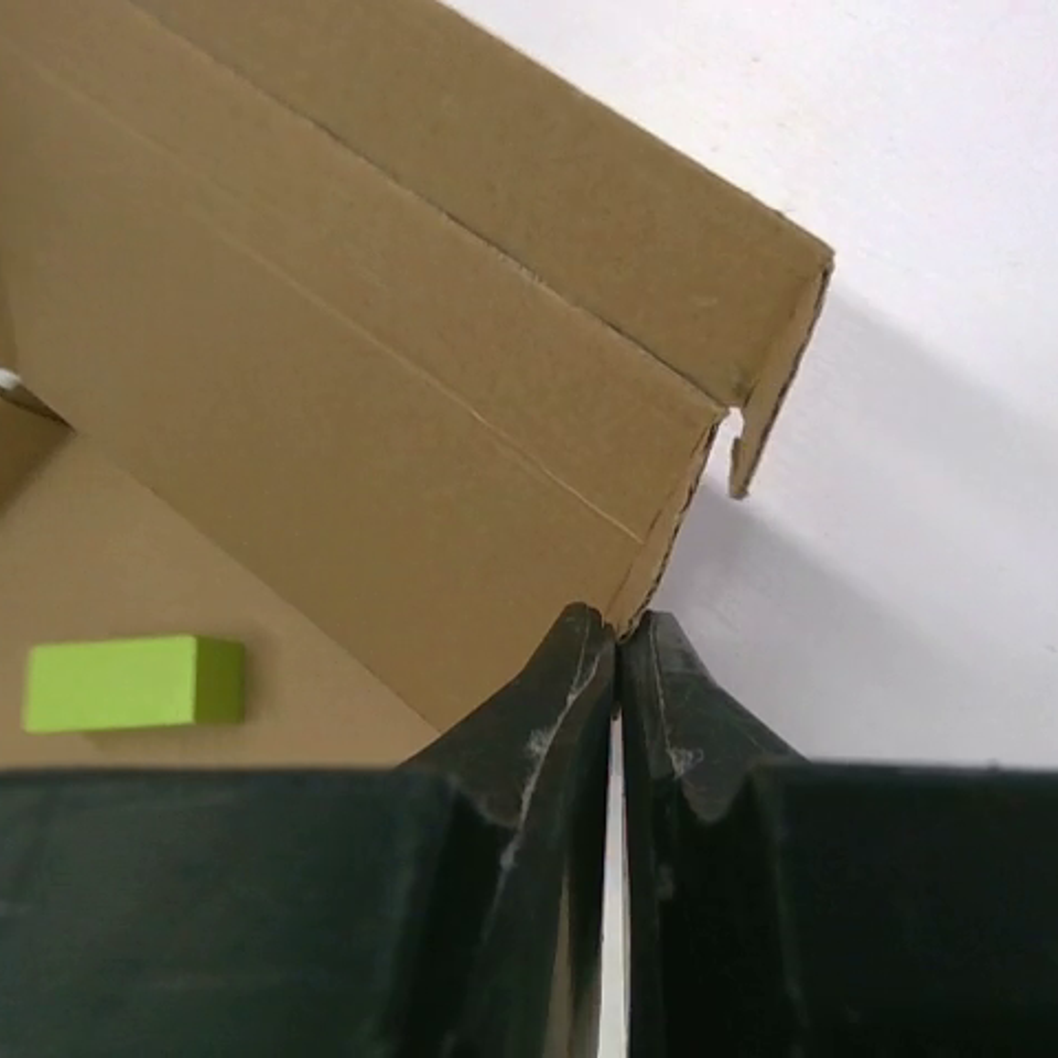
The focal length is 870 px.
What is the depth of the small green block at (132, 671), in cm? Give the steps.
True span: about 2.4 cm
Endpoints: (131, 640), (136, 726)
Span in pixels = sqrt((136 - 131)^2 + (726 - 640)^2) = 86 px
Depth = focal length * true span / span in pixels = 870 * 2.4 / 86 = 24.3 cm
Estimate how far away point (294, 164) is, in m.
0.158
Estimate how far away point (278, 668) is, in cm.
26.3
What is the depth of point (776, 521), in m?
0.264
